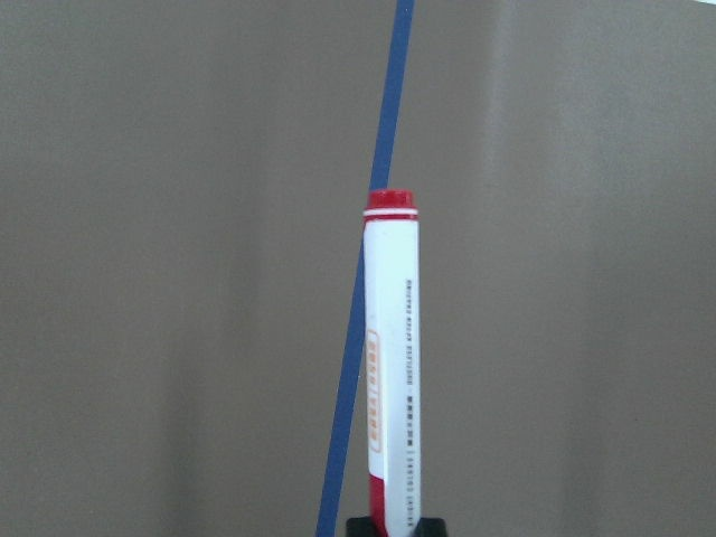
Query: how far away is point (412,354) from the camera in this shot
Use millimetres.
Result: about 132 millimetres
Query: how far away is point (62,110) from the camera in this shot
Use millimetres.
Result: about 285 millimetres
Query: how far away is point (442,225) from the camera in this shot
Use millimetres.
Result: about 293 millimetres
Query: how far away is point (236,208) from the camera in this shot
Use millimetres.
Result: about 287 millimetres
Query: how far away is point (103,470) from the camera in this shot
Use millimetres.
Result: about 277 millimetres
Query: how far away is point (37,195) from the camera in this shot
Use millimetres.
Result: about 282 millimetres
